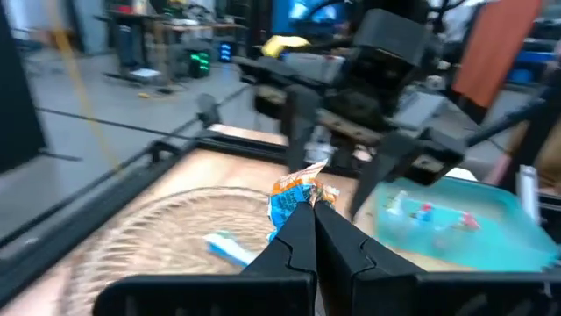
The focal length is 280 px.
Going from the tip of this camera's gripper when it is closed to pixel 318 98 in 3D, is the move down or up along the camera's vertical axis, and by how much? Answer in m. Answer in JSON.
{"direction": "up", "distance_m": 0.069}

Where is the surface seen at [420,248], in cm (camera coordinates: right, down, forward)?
(22.7, 14.6, 46.6)

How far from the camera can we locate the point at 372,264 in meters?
0.060

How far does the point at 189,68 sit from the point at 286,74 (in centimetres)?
528.8

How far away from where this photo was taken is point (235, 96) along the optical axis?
4315 millimetres

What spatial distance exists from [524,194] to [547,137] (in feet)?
0.390

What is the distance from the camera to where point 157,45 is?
4.355 m

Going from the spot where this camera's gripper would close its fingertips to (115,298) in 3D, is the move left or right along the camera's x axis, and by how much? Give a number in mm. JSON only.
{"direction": "left", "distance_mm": 31}

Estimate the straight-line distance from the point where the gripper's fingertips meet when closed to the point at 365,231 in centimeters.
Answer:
43.0

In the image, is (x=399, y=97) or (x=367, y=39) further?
(x=399, y=97)

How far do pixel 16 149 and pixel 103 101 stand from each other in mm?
1675

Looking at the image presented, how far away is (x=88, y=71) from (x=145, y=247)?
5.485 meters

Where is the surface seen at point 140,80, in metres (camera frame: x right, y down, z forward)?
(-2.157, -1.217, 4.278)

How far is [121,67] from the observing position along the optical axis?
431.3 cm

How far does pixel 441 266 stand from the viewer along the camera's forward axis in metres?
0.447

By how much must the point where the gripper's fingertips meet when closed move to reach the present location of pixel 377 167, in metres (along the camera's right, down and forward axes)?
(0.063, -0.014, 0.109)

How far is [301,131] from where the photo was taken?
0.224m

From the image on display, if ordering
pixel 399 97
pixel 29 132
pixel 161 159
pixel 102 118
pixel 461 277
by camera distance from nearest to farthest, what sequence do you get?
pixel 461 277 → pixel 399 97 → pixel 161 159 → pixel 29 132 → pixel 102 118

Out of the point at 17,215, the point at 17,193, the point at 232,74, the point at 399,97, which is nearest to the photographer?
the point at 399,97

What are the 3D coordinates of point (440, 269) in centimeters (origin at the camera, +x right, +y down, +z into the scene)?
(24.8, 17.0, 44.2)

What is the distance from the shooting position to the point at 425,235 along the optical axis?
0.455m

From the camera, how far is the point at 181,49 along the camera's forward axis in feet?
15.687

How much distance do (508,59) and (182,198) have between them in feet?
13.361

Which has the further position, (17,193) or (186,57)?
(186,57)

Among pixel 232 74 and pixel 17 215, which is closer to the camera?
pixel 17 215

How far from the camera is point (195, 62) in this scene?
196.45 inches

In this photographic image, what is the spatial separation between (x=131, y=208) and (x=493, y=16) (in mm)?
4519
